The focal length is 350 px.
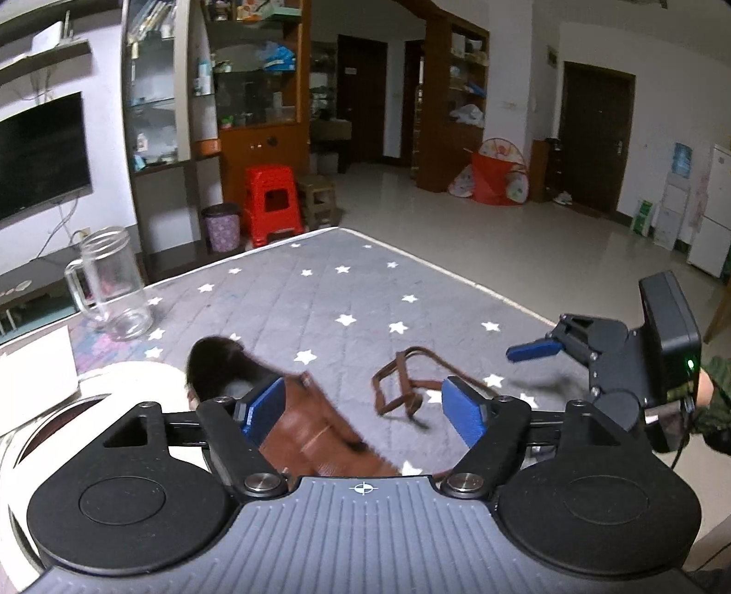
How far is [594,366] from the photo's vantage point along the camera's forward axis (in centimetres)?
23.8

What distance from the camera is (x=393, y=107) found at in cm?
425.3

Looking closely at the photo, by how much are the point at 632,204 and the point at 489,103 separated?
2.119 metres

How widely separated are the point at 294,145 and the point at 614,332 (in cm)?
264.2

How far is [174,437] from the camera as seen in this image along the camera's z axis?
8.3 cm

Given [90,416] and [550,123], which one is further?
[550,123]

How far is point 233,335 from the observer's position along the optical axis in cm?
41.0

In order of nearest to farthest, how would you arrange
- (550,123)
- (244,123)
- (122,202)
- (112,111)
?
(112,111) → (122,202) → (244,123) → (550,123)

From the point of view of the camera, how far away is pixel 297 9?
190.5 cm

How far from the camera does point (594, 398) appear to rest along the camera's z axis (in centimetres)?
22.1

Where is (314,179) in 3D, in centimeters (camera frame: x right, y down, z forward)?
(-38.8, -90.6, 252.9)

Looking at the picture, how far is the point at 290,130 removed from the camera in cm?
238.5

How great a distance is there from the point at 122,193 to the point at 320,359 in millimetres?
2148

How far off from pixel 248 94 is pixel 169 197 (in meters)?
1.012

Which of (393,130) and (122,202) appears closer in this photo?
(122,202)

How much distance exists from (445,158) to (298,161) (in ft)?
5.846

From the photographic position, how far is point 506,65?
3004mm

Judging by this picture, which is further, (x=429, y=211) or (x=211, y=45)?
(x=429, y=211)

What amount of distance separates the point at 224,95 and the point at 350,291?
7.523 ft

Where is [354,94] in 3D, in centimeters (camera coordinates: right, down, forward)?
(-14.8, -272.6, 406.7)

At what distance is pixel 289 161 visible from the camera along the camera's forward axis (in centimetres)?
248.9

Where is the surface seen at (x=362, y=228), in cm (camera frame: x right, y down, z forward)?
(-2.0, -53.1, 265.0)

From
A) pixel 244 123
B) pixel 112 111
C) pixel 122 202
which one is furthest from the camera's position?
pixel 244 123
